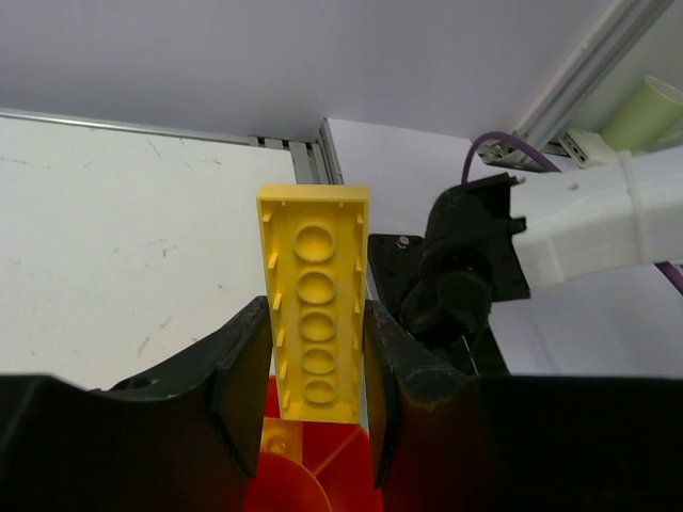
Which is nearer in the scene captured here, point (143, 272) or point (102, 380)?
point (102, 380)

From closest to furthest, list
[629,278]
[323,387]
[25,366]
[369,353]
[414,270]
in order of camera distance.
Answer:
[369,353] → [323,387] → [25,366] → [414,270] → [629,278]

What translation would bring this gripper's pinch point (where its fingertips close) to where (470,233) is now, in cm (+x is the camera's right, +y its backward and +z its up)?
(9.3, -12.0, 3.4)

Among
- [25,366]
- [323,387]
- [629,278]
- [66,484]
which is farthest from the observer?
[629,278]

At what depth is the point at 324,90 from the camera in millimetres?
500

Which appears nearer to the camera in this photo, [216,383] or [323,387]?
[216,383]

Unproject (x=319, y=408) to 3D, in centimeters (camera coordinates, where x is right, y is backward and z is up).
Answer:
(-0.5, -16.4, -5.8)

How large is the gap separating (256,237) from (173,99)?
0.20m

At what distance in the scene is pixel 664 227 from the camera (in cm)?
22.6

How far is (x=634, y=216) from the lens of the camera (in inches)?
8.91

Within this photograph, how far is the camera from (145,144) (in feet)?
1.36

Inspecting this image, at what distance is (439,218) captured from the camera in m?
0.30

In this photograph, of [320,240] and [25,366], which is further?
[25,366]

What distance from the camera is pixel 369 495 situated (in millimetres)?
219

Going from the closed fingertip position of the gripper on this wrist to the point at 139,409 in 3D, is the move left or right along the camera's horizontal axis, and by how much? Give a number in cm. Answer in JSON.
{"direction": "left", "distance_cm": 1.7}

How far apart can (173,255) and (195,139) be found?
178 millimetres

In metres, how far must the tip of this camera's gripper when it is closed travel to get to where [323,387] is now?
0.03

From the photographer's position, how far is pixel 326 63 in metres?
0.47

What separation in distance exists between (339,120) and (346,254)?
1.445 feet

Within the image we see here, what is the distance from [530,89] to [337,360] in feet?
1.80

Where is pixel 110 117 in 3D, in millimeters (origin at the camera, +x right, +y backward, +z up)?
(-249, -463, 159)

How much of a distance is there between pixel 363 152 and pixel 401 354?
0.45 meters

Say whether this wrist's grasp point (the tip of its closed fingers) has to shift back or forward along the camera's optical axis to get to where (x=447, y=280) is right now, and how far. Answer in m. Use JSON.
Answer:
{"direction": "forward", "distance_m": 0.126}

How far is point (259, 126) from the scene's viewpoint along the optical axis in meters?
0.52

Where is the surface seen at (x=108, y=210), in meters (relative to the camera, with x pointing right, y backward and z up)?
(-0.193, -0.357, 0.042)

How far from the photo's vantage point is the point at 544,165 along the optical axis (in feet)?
1.09

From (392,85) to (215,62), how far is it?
0.21m
